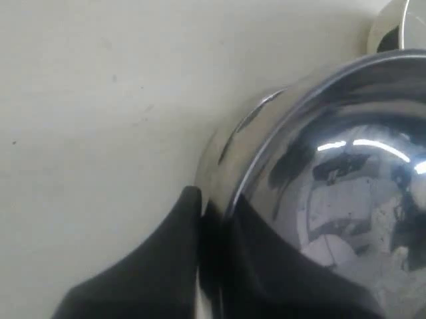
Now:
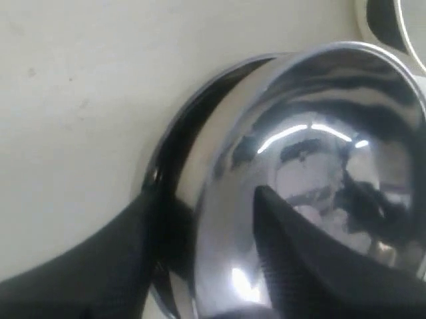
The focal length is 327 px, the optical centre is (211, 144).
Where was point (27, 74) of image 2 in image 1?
[109, 79]
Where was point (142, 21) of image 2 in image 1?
[201, 46]
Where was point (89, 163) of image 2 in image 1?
[147, 158]
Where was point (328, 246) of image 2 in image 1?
on the gripper
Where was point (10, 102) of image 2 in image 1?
[94, 100]
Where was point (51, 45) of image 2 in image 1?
[130, 58]
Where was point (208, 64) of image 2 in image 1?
[250, 85]
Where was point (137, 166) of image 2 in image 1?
[185, 165]
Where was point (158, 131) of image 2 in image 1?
[205, 137]
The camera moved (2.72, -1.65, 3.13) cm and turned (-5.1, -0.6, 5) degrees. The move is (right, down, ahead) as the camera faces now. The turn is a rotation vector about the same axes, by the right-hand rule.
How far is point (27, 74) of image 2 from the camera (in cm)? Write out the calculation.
In image 1: (109, 79)
Lens distortion: small
Without the rotation = (109, 79) rotated by (5.1, 0.6, -5) degrees = (104, 58)
Disparity in x = 104 - 27 = 77 px
Pixels from centre = 104 - 211 = -107 px
Depth = (focal length × move right - pixels from centre × move ahead) / disparity = (327 × 2.72 - (-107) × 3.13) / 77 = (889.44 - (-334.91)) / 77 = 1224.35 / 77 = 15.9 cm
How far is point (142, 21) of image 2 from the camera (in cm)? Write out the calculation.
In image 1: (201, 46)
Lens distortion: small
Without the rotation = (201, 46) rotated by (5.1, 0.6, -5) degrees = (194, 15)
Disparity in x = 194 - 142 = 52 px
Pixels from centre = 194 - 211 = -17 px
Depth = (focal length × move right - pixels from centre × move ahead) / disparity = (327 × 2.72 - (-17) × 3.13) / 52 = (889.44 - (-53.21)) / 52 = 942.65 / 52 = 18.1 cm
